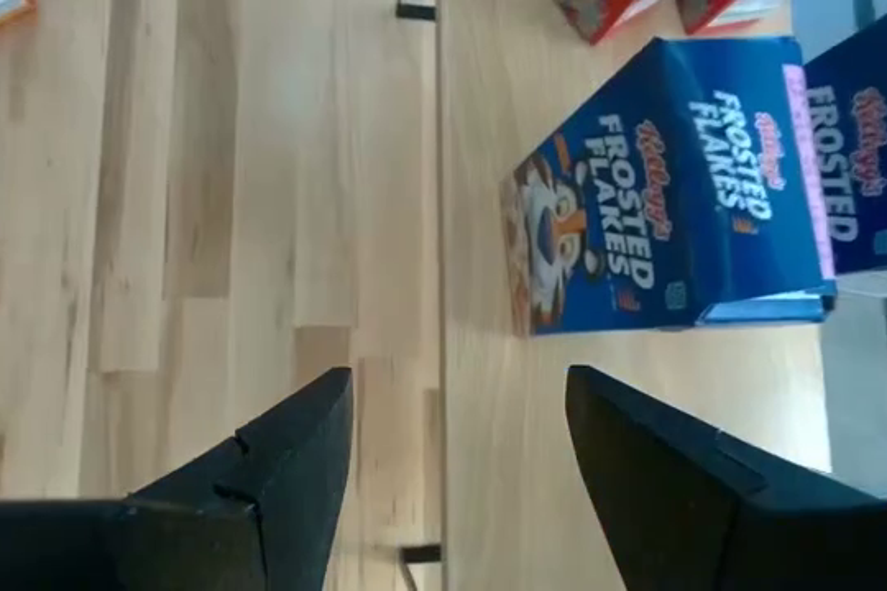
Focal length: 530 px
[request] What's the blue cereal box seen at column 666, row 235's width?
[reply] I'd put it at 7.3 cm.
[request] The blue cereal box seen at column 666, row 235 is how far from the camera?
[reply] Around 13.9 cm.
